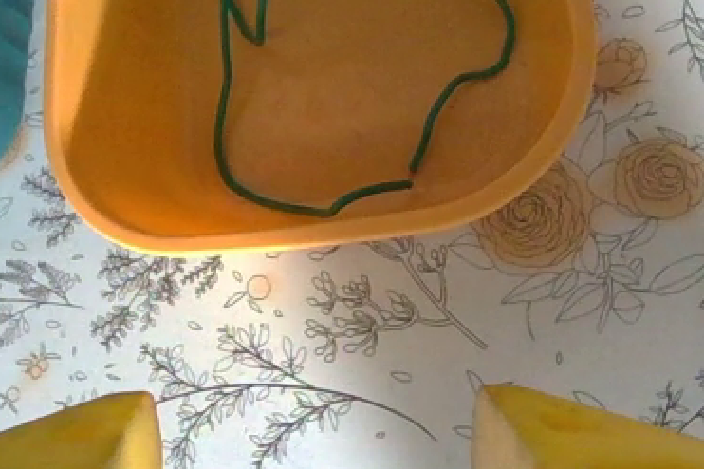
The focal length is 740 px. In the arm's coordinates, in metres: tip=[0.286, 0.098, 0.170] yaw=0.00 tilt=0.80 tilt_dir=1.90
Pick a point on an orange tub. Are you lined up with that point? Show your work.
Orange tub: pixel (562, 31)
Where the gripper would land, going straight down: (471, 396)
Error right in the image ≈ 0.040 m
Error up in the image ≈ 0.093 m
Image right, in the arm's axes = (cos(yaw), sin(yaw)) = (cos(0.00), sin(0.00)) = (1.000, 0.000)
Image up, in the arm's axes = (-sin(yaw), cos(yaw)) = (0.000, 1.000)
Move = error right × image right + error up × image up = 0.040 × (1.000, 0.000) + 0.093 × (0.000, 1.000) = (0.040, 0.093) m
New position = tip + move = (0.286, 0.098) + (0.040, 0.093) = (0.326, 0.191) m
Distance to move = √(0.040² + 0.093²) = 0.101 m
Lined up (within 0.02 m)? 0.101 ≥ 0.02, so no
